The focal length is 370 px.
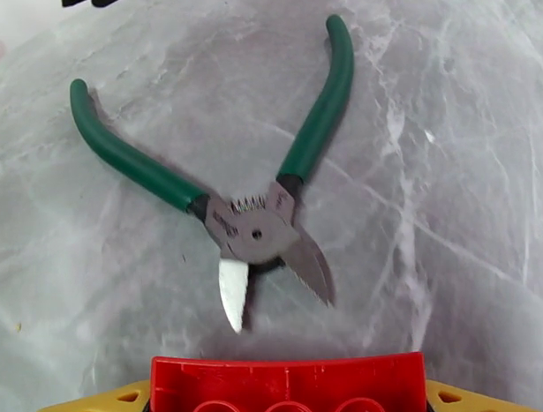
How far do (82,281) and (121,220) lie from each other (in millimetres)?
26

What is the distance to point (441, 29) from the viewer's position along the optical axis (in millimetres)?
182

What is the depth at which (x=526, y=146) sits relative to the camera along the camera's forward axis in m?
0.136

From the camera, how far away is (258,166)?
13.4 centimetres

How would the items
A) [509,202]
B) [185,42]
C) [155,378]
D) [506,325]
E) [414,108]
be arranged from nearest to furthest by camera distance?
[155,378] → [506,325] → [509,202] → [414,108] → [185,42]

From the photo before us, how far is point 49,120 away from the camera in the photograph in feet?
0.515

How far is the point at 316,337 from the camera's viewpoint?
0.335 feet

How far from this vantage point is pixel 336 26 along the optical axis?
16.5 centimetres

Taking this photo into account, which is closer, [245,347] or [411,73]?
[245,347]

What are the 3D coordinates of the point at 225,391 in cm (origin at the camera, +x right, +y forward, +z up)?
(-1.0, 7.0, -3.8)

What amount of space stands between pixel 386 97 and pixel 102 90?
0.440ft

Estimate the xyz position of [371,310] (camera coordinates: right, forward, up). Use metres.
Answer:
(0.030, 0.105, -0.031)

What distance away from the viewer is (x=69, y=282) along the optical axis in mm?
113

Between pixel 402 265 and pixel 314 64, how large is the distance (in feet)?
0.331

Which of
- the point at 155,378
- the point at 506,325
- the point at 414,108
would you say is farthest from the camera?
the point at 414,108

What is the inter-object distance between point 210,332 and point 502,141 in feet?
0.457

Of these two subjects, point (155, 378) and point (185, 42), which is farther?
point (185, 42)

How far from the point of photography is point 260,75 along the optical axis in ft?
0.529

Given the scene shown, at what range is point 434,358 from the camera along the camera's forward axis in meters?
0.096

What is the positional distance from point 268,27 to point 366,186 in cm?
10.9

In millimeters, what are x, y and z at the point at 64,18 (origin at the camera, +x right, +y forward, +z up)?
(-159, 220, 144)

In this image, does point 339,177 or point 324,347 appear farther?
point 339,177

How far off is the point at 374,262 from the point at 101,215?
0.317 ft
